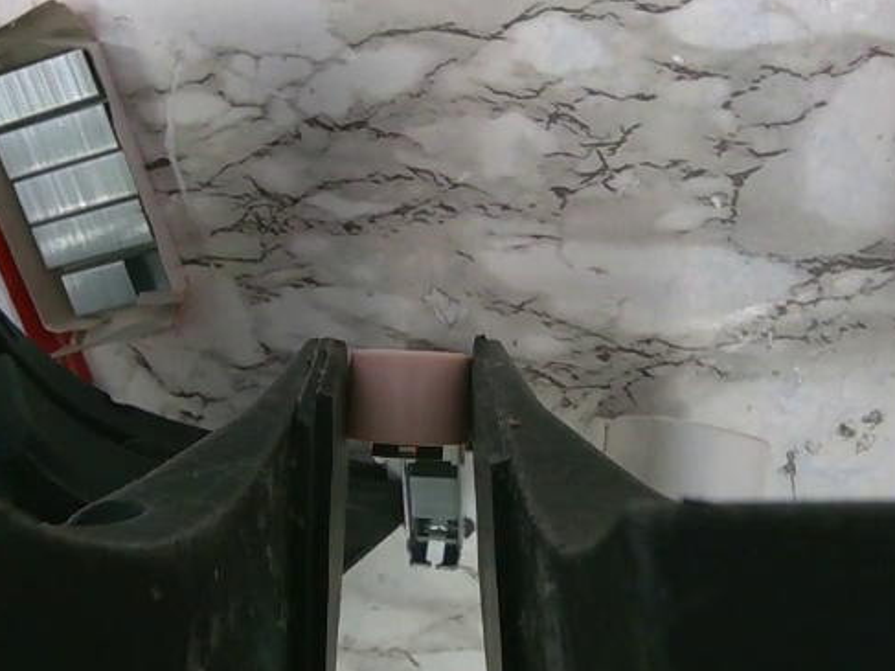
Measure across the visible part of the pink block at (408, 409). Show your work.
Physical span ≈ 1.6 cm
Edges: (407, 443), (410, 351)
Apparent span = sqrt((410 - 407)^2 + (443 - 351)^2) = 92 px
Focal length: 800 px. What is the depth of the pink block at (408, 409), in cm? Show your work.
Depth = focal length * physical span / apparent span = 800 * 1.6 / 92 = 13.9 cm
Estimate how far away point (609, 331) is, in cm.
20.5
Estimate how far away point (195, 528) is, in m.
0.06
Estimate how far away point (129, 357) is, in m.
0.23
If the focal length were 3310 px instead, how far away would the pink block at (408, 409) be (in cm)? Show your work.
Depth = focal length * physical span / apparent span = 3310 * 1.6 / 92 = 57.6 cm
